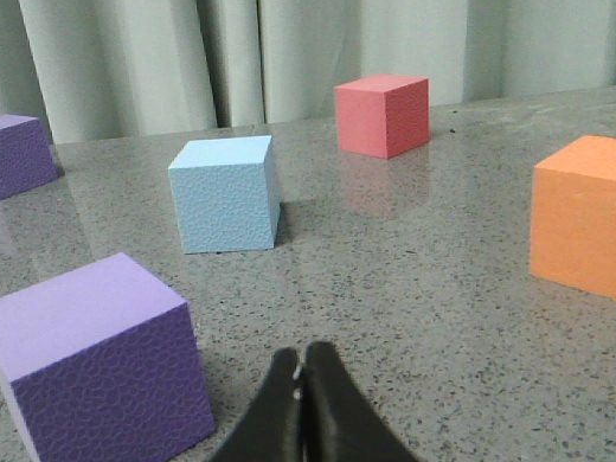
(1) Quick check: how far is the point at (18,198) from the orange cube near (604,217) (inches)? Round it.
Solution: 18 in
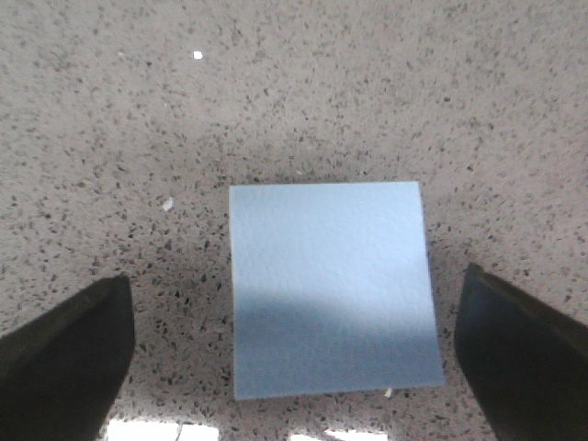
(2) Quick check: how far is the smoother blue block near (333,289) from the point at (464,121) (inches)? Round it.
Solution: 5 in
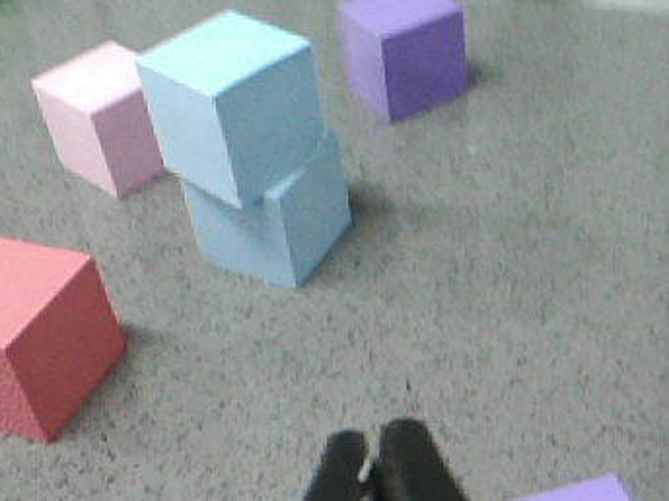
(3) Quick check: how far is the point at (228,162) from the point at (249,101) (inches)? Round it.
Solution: 1 in
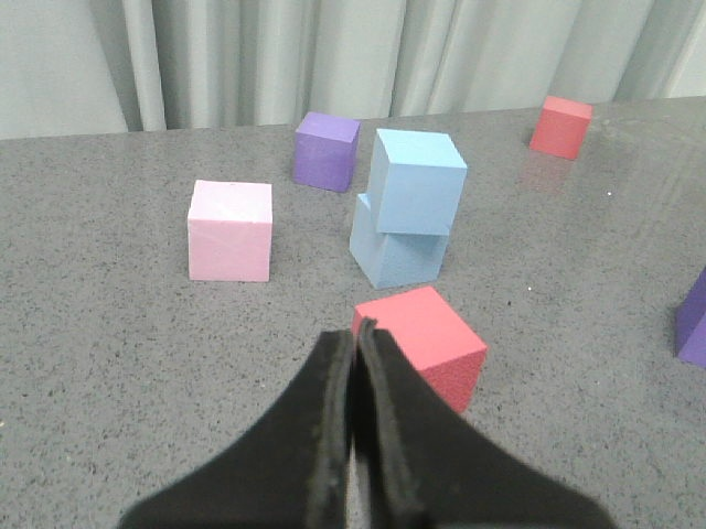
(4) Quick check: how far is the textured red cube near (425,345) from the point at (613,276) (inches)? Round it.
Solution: 11 in
